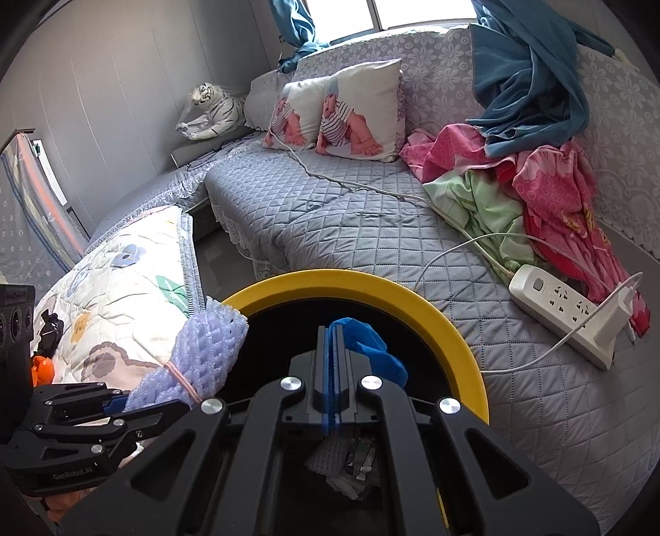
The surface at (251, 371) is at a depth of 25.4 cm.
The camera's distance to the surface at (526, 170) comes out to 29.0 cm.
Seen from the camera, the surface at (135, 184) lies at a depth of 169.8 cm.
